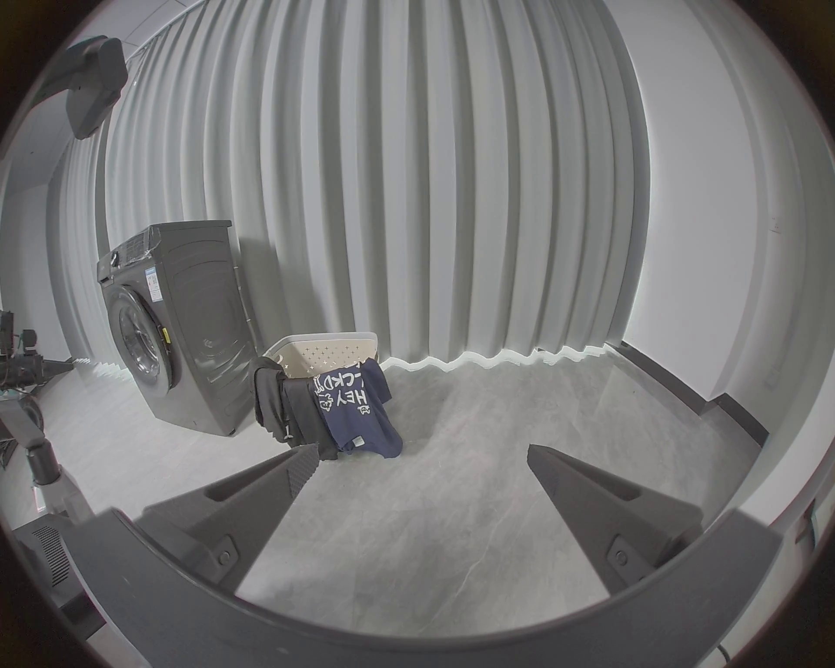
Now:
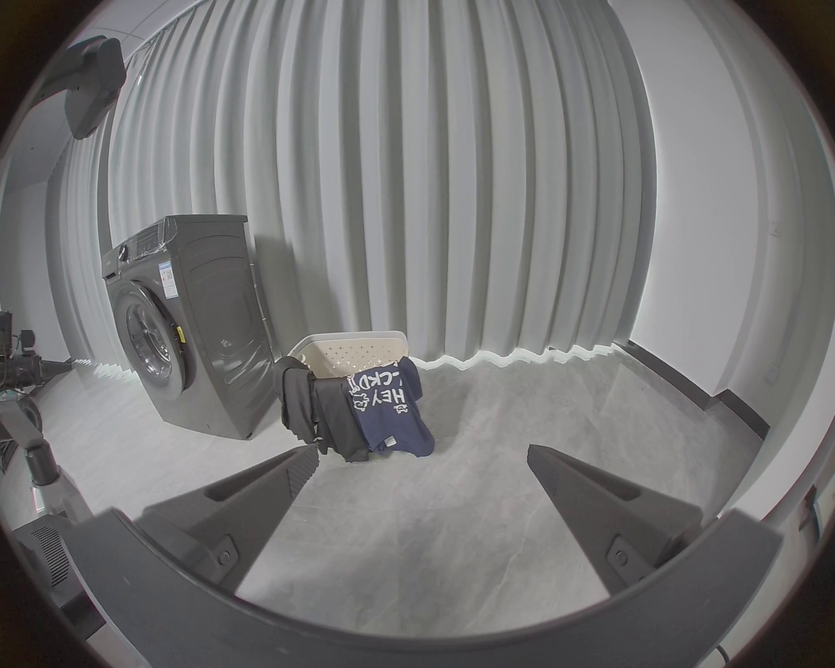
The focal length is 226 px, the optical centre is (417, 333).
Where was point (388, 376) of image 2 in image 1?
[350, 377]
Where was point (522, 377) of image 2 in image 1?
[507, 379]
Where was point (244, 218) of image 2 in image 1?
[228, 223]
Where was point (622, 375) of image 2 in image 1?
[614, 377]
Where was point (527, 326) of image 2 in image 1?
[513, 327]
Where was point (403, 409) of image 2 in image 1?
[366, 410]
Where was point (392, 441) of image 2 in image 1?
[360, 441]
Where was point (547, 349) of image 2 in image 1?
[535, 350]
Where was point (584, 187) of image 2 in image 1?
[571, 183]
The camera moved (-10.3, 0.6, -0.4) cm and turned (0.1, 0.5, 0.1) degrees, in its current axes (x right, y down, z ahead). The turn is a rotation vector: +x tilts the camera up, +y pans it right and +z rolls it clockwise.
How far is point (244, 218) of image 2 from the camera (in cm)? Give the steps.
Same point in image 1: (228, 223)
Lens distortion: too large to triangulate
Depth ≈ 72.7 cm
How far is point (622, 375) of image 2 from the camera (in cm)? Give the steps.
Same point in image 1: (614, 377)
Lens distortion: too large to triangulate
Depth ≈ 103.5 cm
